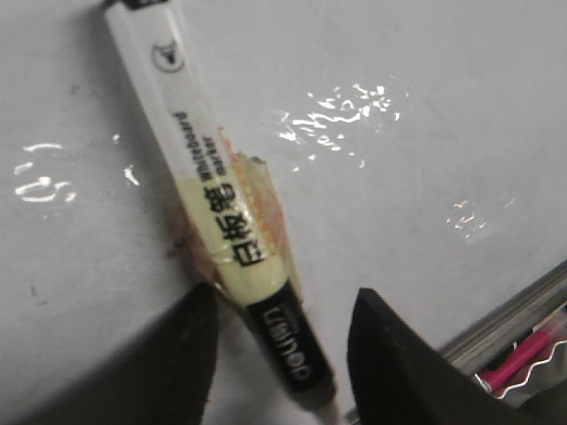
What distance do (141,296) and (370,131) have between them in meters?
0.092

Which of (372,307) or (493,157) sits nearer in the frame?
(372,307)

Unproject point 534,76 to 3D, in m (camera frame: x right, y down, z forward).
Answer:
(0.119, -0.056, 0.209)

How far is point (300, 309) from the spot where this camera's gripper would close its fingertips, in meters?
0.012

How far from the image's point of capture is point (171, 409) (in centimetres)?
7.3

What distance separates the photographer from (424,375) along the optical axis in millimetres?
75

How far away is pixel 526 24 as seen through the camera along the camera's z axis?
0.658 ft

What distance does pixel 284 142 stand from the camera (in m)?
0.133

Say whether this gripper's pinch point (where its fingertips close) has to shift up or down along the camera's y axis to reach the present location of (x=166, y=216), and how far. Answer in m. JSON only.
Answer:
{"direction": "up", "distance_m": 0.027}

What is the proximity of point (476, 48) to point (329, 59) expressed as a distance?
0.261ft

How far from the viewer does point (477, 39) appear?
0.182 m

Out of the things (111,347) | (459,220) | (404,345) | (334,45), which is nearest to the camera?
(404,345)

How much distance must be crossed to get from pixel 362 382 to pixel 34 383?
0.074 m

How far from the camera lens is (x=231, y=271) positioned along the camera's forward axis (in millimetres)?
98

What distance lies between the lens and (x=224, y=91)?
119mm

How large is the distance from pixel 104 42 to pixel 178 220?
0.046 m

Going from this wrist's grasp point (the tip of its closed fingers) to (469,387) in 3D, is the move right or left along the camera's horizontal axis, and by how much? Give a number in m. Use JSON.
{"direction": "right", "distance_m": 0.031}

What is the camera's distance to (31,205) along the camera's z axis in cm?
9.6

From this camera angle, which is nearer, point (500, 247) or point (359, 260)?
point (359, 260)

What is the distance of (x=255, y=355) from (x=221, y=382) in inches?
0.50

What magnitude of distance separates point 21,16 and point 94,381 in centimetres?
7.3

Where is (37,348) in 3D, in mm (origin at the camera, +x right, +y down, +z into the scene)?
(-55, 34, 99)

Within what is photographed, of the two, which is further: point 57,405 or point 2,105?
point 2,105

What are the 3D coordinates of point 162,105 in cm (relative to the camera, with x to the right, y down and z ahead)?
(-2.5, -1.8, 9.0)

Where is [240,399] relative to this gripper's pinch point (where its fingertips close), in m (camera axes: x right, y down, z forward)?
(-0.013, 0.029, 0.016)

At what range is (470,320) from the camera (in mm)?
201

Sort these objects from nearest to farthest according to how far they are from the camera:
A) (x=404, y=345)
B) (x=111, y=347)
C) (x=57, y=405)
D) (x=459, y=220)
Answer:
(x=57, y=405), (x=404, y=345), (x=111, y=347), (x=459, y=220)
